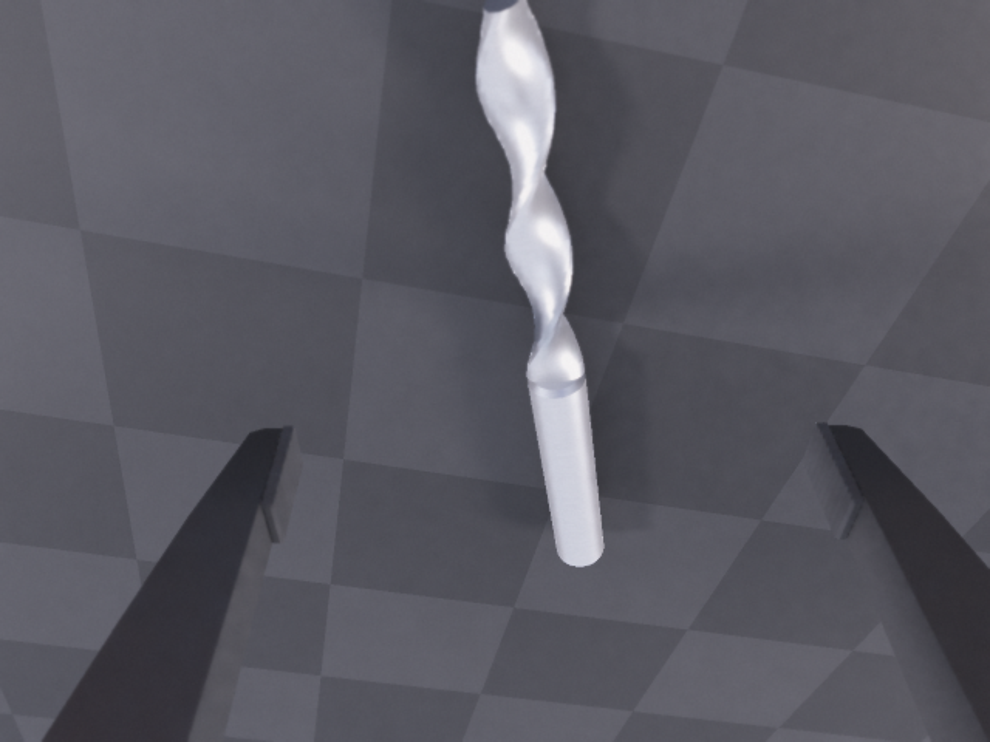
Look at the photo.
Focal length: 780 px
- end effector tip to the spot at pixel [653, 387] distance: 41 mm
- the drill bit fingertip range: 29 mm
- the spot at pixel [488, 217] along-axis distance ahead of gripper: 31 mm
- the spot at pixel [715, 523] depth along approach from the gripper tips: 31 mm
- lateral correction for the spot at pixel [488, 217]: Left by 10 mm
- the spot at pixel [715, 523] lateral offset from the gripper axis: Right by 43 mm
